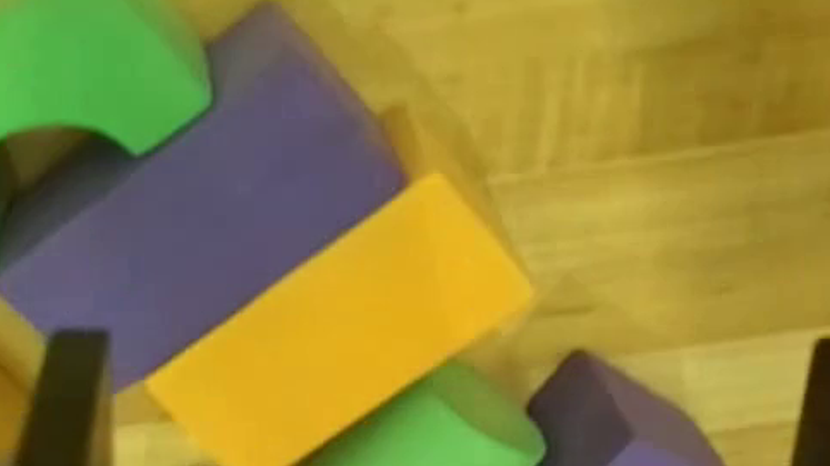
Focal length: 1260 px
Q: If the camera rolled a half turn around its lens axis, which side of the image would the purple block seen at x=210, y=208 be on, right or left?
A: right
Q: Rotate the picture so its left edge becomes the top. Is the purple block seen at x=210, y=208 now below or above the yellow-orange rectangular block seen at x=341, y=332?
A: above
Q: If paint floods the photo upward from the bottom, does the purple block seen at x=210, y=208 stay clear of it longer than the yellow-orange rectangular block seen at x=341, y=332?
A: yes
